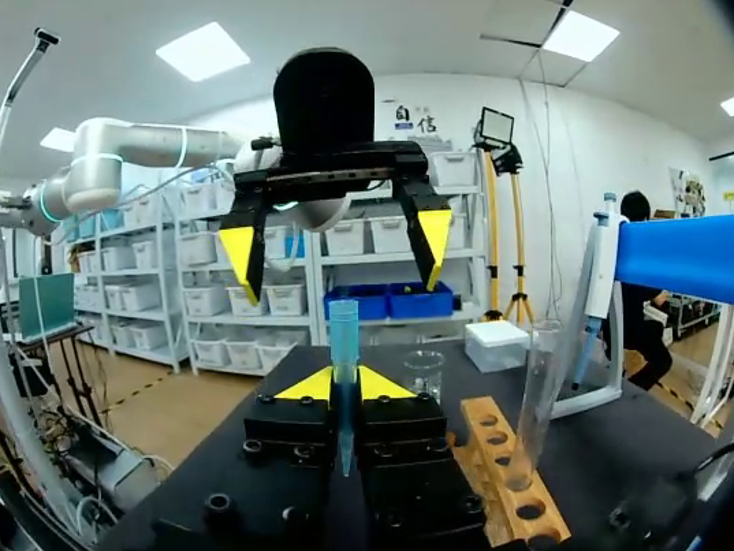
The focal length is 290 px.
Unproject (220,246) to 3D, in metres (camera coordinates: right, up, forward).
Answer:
(-1.105, 0.213, 1.984)

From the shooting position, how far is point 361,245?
6.260ft

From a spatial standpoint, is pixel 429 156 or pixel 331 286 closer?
pixel 429 156

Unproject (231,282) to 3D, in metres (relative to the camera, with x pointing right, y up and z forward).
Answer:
(-1.252, -0.070, 2.475)

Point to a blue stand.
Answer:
[697,261]

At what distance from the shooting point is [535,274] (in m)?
2.25

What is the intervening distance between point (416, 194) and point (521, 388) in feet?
1.41

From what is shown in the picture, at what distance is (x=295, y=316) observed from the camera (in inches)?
78.60

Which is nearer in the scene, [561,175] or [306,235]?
[306,235]

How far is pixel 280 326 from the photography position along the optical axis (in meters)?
2.19

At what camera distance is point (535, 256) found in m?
2.24

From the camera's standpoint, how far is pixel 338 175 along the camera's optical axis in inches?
7.10

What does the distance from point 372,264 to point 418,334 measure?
0.69m

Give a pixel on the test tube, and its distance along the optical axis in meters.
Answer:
[536,404], 0.132 meters

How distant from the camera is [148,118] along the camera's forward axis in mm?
2138

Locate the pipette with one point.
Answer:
(592, 304)

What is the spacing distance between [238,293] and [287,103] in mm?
2073

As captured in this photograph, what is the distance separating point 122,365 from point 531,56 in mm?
4891

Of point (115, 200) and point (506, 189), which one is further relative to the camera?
point (506, 189)

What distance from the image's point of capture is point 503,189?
2196 mm
